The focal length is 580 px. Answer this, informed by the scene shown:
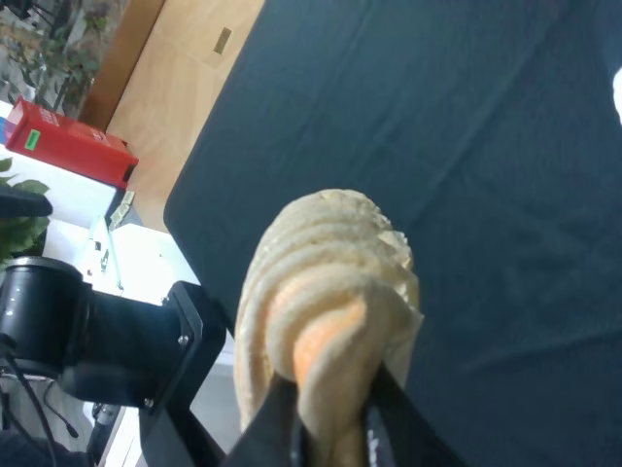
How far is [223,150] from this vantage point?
0.666 metres

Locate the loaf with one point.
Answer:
(329, 281)

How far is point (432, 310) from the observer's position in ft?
1.237

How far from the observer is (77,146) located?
3683 mm

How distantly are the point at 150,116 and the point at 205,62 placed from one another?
2.130 feet

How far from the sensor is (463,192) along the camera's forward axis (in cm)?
38.8

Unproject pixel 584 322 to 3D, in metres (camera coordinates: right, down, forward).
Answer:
(0.142, 0.044, 0.304)

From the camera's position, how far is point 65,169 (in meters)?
3.667

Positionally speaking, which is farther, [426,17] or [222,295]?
[222,295]

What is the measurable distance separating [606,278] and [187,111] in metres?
3.223

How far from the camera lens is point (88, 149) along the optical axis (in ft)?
12.189

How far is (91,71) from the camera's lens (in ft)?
16.009

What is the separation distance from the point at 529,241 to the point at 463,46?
168mm

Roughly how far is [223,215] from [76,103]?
475.3 cm

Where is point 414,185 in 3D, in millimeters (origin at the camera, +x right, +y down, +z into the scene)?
(77, -38, 424)

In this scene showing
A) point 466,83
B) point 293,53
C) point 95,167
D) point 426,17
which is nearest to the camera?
point 466,83

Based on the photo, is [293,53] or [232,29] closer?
[293,53]

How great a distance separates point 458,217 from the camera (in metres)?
0.385
